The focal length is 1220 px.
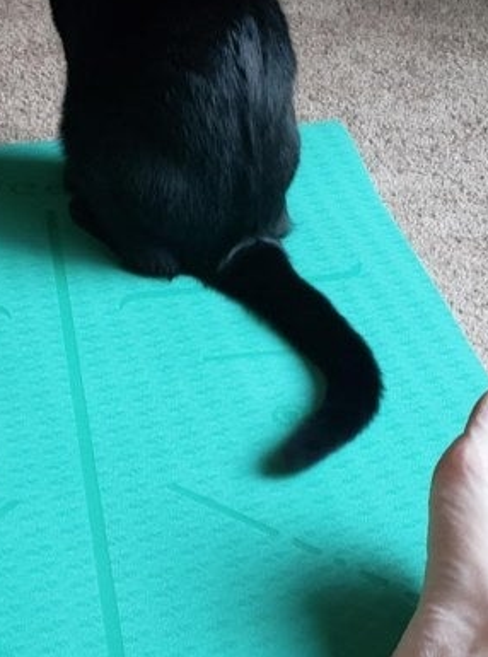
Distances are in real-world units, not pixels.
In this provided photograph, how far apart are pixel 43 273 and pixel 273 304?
282 mm

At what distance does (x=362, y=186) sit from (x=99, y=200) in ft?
1.19

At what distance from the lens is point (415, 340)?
1.28 m

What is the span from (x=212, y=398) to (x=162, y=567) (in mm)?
231

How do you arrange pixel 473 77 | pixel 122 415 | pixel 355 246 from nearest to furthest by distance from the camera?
1. pixel 122 415
2. pixel 355 246
3. pixel 473 77

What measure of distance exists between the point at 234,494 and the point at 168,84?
0.44m

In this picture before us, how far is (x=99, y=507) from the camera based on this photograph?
107 cm

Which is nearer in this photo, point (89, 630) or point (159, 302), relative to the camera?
point (89, 630)

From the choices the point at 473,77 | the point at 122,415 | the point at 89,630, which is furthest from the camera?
the point at 473,77

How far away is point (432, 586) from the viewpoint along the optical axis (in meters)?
0.90

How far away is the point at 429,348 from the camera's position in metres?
1.27

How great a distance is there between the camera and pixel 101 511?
1.07m

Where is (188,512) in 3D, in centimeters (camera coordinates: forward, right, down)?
(107, -5, 16)

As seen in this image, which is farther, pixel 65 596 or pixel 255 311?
pixel 255 311

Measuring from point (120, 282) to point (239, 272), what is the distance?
0.14 m

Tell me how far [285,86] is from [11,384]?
0.43m

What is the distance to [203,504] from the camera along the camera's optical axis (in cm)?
108

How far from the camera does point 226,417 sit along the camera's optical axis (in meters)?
1.18

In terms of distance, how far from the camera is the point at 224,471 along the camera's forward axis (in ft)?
3.67

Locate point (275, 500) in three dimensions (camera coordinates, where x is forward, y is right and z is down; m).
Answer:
(1.09, 0.03, 0.15)

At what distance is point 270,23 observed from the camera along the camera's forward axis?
1.34m

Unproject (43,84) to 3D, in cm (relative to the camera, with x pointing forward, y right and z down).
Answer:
(179, -29, -34)

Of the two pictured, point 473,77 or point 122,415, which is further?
point 473,77
